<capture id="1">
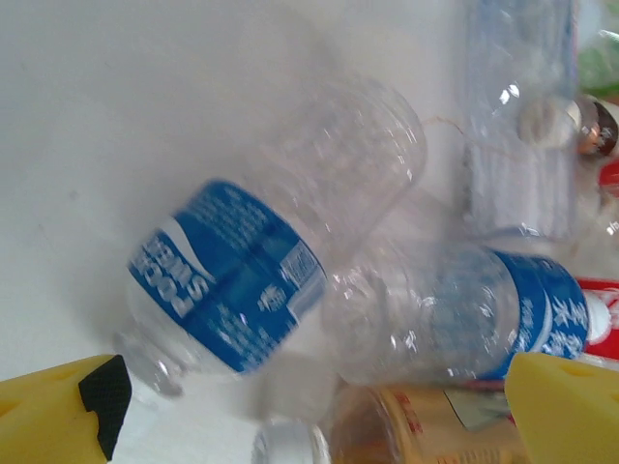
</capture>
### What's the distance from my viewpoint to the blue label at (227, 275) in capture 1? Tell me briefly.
Somewhere near 12.1 centimetres.

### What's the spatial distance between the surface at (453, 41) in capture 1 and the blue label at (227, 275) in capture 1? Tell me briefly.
That's roughly 21.6 centimetres.

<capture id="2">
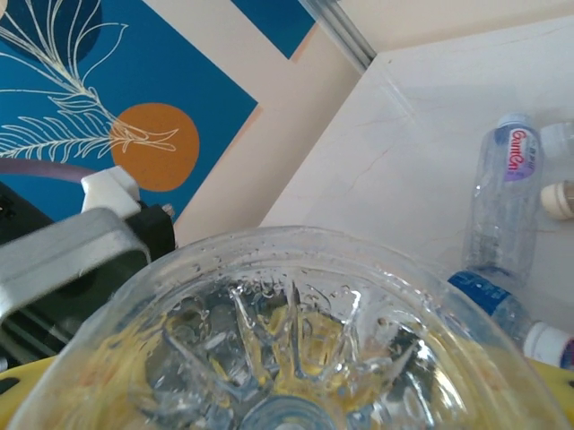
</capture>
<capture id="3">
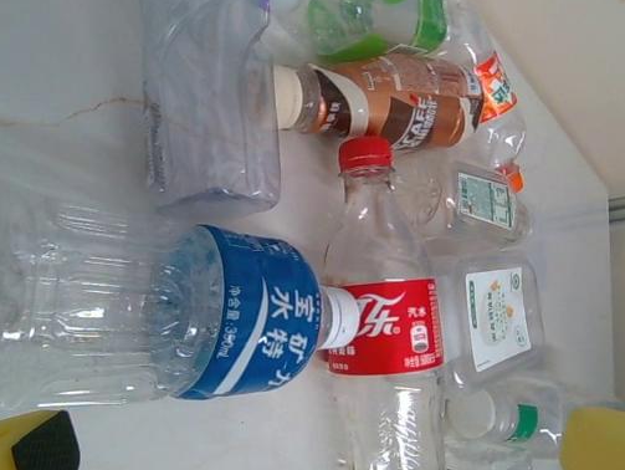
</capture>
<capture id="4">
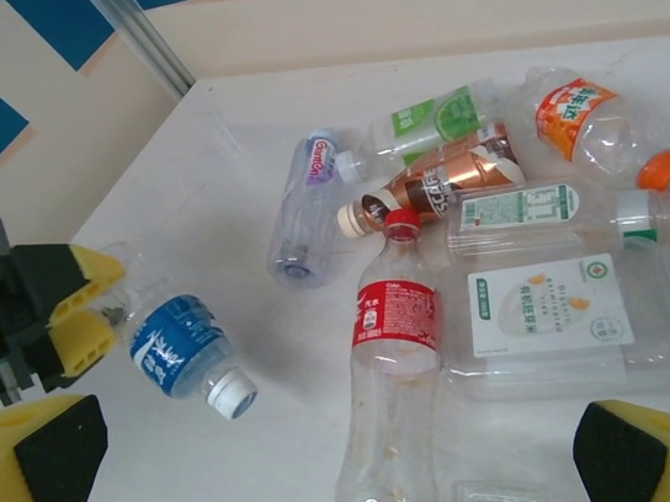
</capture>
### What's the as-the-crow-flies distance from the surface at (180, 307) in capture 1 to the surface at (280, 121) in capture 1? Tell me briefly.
roughly 11.4 centimetres

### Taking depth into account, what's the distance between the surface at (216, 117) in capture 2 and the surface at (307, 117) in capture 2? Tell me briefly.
20.1 centimetres

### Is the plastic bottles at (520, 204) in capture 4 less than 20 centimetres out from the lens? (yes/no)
no

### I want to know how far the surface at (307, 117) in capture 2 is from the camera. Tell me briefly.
About 76.3 centimetres.

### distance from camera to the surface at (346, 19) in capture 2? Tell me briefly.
Roughly 70.8 centimetres.

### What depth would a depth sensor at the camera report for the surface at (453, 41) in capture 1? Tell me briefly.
24.0 centimetres, roughly.

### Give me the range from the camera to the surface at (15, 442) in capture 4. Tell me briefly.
7.1 centimetres or so.

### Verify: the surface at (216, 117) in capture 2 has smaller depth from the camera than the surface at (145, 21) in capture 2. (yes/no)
no

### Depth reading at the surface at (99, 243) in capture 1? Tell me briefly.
That's 16.2 centimetres.

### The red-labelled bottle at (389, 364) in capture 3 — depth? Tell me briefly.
The depth is 23.7 centimetres.

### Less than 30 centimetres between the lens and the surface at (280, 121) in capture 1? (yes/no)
yes

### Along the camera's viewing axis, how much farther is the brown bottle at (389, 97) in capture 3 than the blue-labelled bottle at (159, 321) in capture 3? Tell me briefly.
8.4 centimetres farther.

